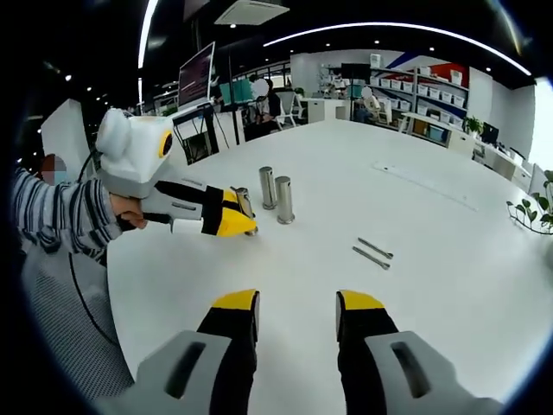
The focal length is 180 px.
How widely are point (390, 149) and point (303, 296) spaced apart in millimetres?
567

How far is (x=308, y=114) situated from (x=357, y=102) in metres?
1.256

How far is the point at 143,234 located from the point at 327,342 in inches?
12.93

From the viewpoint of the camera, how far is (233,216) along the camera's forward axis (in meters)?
0.190

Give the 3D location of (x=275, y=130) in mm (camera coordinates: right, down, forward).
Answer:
(-168, -1113, 2329)

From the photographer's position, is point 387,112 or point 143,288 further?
point 387,112

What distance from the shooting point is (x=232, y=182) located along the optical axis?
1.220ft

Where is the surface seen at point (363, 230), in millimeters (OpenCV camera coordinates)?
(104, 26, 236)

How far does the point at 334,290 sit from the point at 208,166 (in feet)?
1.479

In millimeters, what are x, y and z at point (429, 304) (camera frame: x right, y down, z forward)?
(152, 100, 133)

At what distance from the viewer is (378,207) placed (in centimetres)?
27.4

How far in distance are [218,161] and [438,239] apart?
21.53 inches

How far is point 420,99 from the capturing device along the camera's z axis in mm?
3002

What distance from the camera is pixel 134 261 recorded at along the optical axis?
20.2cm

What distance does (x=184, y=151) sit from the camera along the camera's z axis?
1691 mm

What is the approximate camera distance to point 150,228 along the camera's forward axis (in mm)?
264

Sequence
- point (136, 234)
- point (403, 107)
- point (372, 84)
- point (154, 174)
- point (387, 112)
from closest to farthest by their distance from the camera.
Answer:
point (154, 174) < point (136, 234) < point (387, 112) < point (403, 107) < point (372, 84)

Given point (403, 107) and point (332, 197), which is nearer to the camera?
point (332, 197)

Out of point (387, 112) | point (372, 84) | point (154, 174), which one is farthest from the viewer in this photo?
point (372, 84)

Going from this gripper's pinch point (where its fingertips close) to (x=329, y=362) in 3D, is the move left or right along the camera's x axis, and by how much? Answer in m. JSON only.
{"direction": "right", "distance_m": 0.031}

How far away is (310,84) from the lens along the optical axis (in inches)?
183.83

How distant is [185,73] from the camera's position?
0.554 metres

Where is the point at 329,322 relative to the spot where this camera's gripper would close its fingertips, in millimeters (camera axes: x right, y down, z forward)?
(34, 40, 17)

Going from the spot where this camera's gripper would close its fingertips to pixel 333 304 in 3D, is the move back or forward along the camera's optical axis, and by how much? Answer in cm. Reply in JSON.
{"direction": "forward", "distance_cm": 3.2}

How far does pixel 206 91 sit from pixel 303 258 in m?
0.631

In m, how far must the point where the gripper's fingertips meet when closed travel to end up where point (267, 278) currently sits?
0.068

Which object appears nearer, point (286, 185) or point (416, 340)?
point (416, 340)
